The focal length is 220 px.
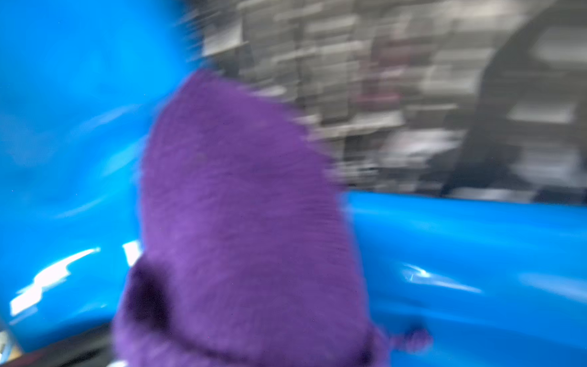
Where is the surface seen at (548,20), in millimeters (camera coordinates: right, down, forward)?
(77, -46, 69)

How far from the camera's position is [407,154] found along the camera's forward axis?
0.09 m

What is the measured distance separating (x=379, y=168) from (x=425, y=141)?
2.0 centimetres

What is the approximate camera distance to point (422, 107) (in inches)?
3.37

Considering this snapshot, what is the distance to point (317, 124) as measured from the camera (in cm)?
10.1

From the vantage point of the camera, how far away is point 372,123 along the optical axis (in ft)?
0.31

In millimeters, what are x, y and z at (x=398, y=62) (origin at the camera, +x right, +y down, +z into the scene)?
(39, -42, 85)

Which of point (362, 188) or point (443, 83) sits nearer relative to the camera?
point (443, 83)

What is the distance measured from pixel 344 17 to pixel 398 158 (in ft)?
0.18

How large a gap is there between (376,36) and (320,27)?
22 mm

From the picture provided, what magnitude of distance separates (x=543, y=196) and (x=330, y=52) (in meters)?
0.09

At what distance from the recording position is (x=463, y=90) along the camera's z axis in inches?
3.15

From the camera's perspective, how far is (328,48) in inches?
3.64

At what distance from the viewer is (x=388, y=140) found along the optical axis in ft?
0.30

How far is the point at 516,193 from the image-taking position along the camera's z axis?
0.269ft

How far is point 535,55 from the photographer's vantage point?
71 mm

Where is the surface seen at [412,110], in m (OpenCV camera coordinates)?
(0.046, -0.026, 0.087)

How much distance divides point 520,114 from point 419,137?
1.19 inches
